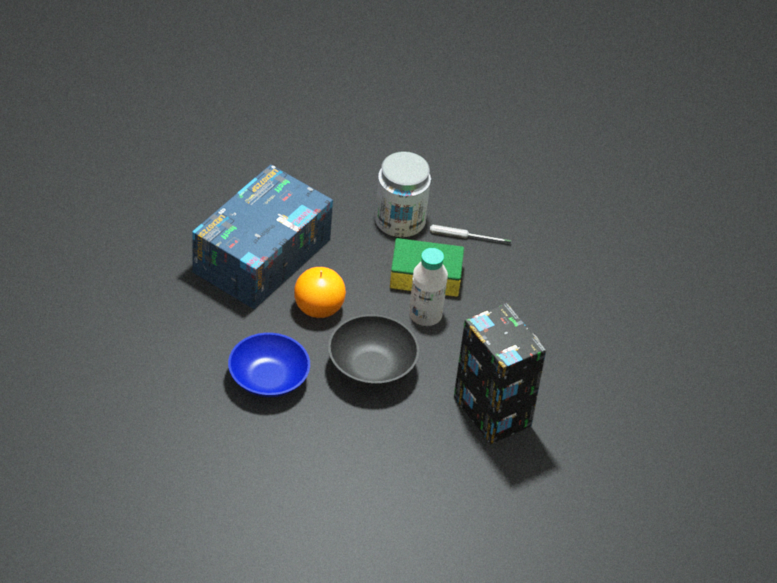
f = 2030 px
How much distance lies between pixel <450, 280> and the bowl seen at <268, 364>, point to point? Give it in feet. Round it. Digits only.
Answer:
1
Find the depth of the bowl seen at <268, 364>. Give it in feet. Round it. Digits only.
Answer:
9
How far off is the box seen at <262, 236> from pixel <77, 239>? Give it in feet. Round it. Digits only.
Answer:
1
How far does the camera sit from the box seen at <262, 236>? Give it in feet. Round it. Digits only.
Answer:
9
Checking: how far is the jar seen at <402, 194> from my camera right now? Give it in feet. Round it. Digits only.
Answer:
10
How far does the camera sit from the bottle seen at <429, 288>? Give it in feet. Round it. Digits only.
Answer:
9
